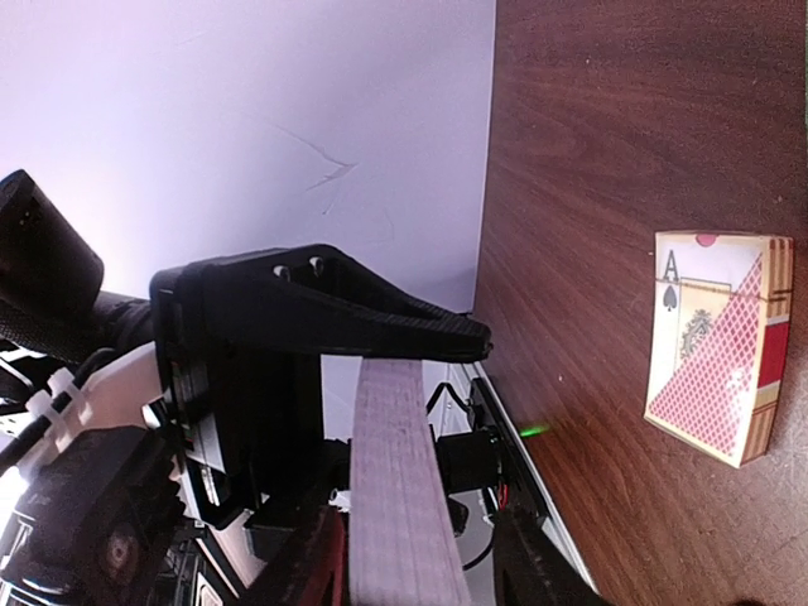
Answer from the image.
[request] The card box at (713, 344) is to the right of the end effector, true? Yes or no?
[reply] Yes
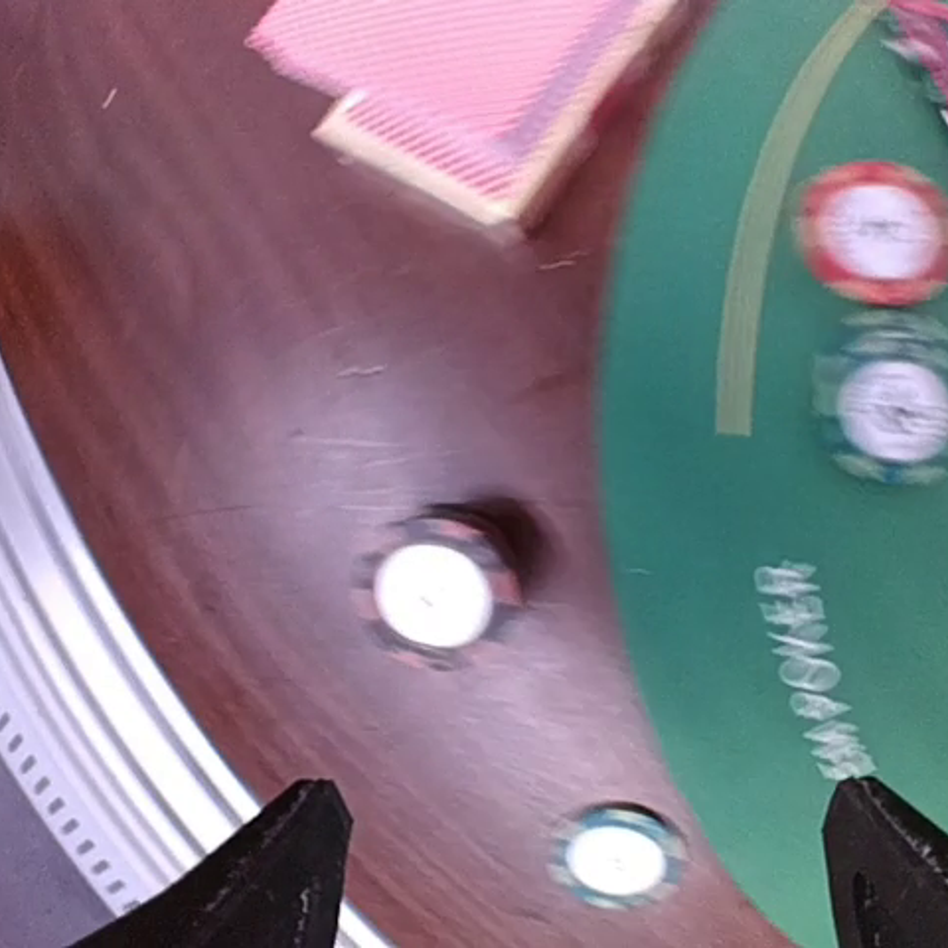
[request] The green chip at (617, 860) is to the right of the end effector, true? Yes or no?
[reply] Yes
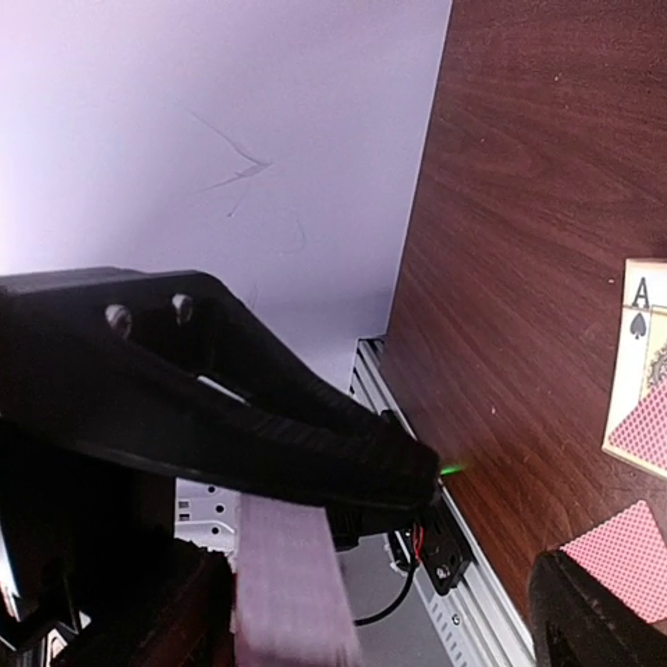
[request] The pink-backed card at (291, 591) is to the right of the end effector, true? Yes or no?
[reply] No
